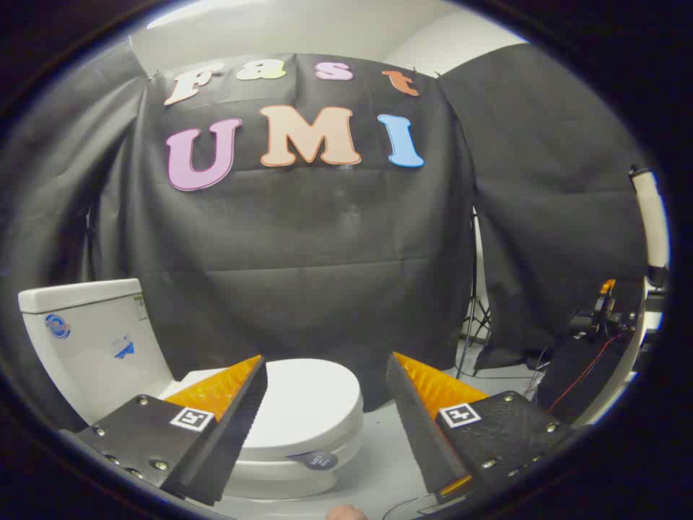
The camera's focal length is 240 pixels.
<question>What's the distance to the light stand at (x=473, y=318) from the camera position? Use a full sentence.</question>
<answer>The light stand at (x=473, y=318) lies at roughly 36.4 inches from the camera.</answer>
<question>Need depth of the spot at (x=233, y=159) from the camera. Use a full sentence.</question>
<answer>The spot at (x=233, y=159) appears at a camera distance of 26.9 inches.</answer>
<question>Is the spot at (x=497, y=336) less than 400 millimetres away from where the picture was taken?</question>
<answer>No</answer>
